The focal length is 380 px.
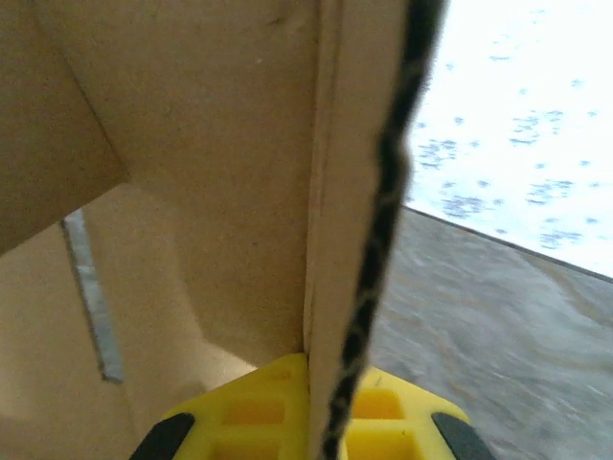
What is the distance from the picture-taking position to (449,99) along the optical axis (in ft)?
1.048

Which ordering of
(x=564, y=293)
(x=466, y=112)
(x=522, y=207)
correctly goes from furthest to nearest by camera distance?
(x=564, y=293) → (x=522, y=207) → (x=466, y=112)

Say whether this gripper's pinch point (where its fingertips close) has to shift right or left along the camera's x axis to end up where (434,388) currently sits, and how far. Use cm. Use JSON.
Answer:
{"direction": "right", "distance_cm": 12.3}

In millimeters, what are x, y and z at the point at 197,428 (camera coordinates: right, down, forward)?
(-18, 32, 60)

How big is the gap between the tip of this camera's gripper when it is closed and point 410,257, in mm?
353

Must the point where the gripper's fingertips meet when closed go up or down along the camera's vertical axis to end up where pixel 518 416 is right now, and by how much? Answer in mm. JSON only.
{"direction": "down", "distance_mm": 146}

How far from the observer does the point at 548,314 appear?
0.414m

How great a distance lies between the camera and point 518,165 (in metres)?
0.353

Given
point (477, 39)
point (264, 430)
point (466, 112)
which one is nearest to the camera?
point (264, 430)

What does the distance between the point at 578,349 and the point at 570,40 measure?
31.7 cm

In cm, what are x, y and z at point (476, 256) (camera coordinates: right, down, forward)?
(19.8, 3.0, 43.8)

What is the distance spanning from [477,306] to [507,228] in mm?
101

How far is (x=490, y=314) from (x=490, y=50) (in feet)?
0.883

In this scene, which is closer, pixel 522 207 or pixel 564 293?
pixel 522 207

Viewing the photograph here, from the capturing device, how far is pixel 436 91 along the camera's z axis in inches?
12.48

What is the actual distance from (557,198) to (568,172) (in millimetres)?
40

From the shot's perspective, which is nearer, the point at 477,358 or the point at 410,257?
the point at 477,358

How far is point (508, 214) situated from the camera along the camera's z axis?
1.358 ft

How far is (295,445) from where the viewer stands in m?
0.056

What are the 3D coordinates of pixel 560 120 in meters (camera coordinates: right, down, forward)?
(0.206, -0.090, 0.301)

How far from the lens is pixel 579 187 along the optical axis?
35.1 centimetres

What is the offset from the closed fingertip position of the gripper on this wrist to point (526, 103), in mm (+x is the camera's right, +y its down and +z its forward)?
(176, -138, 206)

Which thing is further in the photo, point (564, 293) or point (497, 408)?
point (564, 293)

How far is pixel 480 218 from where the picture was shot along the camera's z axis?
433 millimetres

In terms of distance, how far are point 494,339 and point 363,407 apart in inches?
15.04

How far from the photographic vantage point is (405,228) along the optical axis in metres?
0.444

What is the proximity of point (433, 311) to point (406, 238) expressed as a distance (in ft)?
0.293
